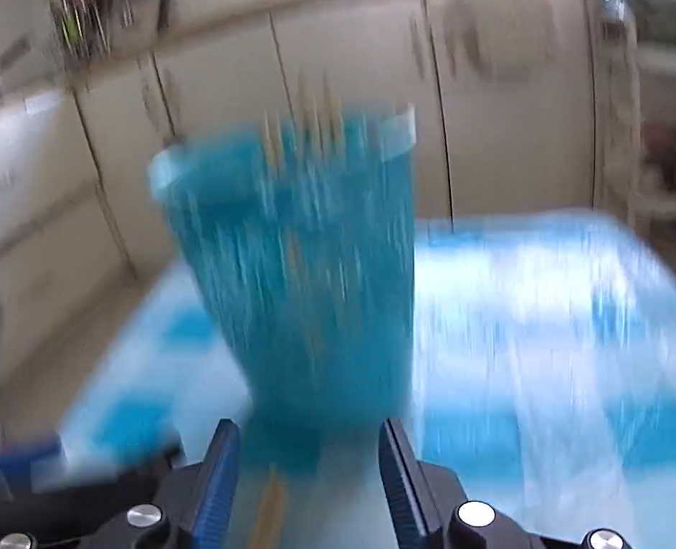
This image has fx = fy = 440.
Query: What's the range from the camera to the point at (185, 399)?
Result: Roughly 288 mm
Query: Which would the camera see as farther away: the point at (509, 279) or the point at (24, 195)?
Result: The point at (24, 195)
Query: Quick one: the point at (89, 89) or the point at (241, 251), which is farther out from the camera?
Result: The point at (89, 89)
Query: Tell which is farther away: the point at (77, 124) or the point at (303, 41).
Result: The point at (77, 124)
